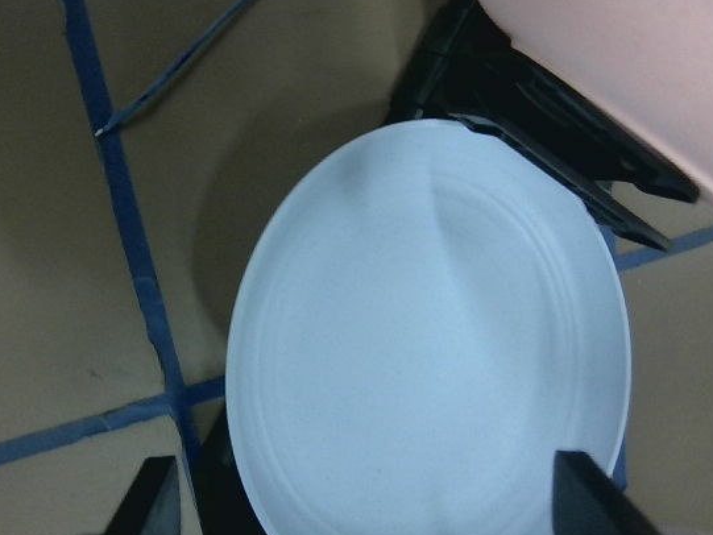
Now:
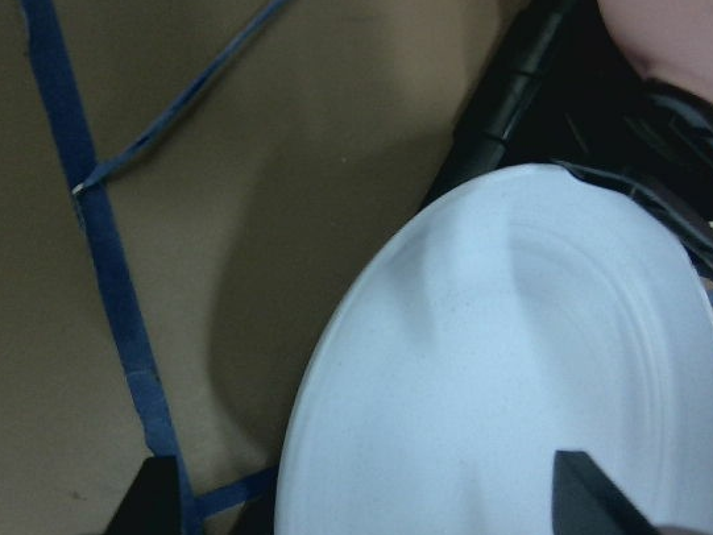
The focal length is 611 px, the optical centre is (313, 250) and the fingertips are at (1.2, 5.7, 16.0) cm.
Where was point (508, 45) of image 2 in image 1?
[429, 34]
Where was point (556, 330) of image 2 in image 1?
[474, 261]
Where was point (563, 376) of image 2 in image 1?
[481, 300]
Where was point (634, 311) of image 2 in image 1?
[546, 253]
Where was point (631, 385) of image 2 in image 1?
[547, 316]
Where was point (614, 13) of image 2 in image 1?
[481, 0]
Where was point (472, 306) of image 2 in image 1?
[399, 235]
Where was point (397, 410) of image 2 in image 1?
[329, 307]
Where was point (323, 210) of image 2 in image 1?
[285, 159]
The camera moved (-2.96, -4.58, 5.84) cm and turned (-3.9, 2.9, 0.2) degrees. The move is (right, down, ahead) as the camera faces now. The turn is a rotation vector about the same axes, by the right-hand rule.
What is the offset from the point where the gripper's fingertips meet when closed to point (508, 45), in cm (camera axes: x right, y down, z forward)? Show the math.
Same point in image 1: (429, 34)
Lens distortion: small
Without the rotation = (429, 34) rotated by (3.9, -2.9, -0.2) degrees = (399, -12)
Parallax in x = 399 - 508 = -109 px
Pixels from centre = 399 - 313 = 86 px
Depth = (focal length * move right - pixels from centre * move ahead) / parallax = (611 * (-2.96) - 86 * 5.84) / (-109) = (-1808.56 - 502.24) / (-109) = -2310.8 / (-109) = 21.2 cm
Right of the camera = (x - centre x) * depth / focal length = (508 - 313) * 21.2 / 611 = 6.8 cm
Down from the camera = (y - centre y) * depth / focal length = (45 - 250) * 21.2 / 611 = -7.1 cm
Offset = (right, down, depth) - fingertips = (6.8, -7.1, 21.2) - (1.2, 5.7, 16.0) = (5.6, -12.8, 5.2) cm
Between the fingers? no
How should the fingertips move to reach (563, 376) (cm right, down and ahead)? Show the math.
Same point in image 1: (481, 300)
Lens distortion: small
Without the rotation = (481, 300) rotated by (3.9, -2.9, -0.2) degrees = (448, 257)
Parallax in y = 257 - 376 = -119 px
Pixels from centre = 257 - 250 = 7 px
Depth = (focal length * move down - pixels from centre * move ahead) / parallax = (611 * (-4.58) - 7 * 5.84) / (-119) = (-2798.38 - 40.88) / (-119) = -2839.26 / (-119) = 23.9 cm
Right of the camera = (x - centre x) * depth / focal length = (563 - 313) * 23.9 / 611 = 9.8 cm
Down from the camera = (y - centre y) * depth / focal length = (376 - 250) * 23.9 / 611 = 4.9 cm
Offset = (right, down, depth) - fingertips = (9.8, 4.9, 23.9) - (1.2, 5.7, 16.0) = (8.6, -0.8, 7.9) cm
Between the fingers? no
